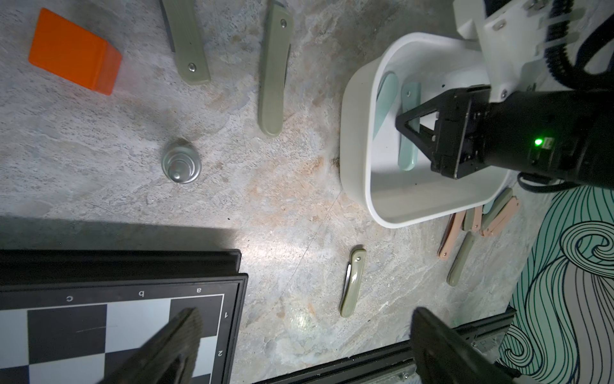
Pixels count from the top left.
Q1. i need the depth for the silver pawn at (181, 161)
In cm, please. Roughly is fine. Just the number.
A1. 16

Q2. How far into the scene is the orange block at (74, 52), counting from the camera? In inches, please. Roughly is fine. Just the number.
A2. 5

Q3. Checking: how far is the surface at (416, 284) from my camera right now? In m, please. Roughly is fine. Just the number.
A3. 0.38

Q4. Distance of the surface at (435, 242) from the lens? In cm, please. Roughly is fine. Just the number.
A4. 37

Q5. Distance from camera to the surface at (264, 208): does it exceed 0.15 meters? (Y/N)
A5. Y

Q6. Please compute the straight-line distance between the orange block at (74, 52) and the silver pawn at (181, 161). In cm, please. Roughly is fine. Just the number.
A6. 8

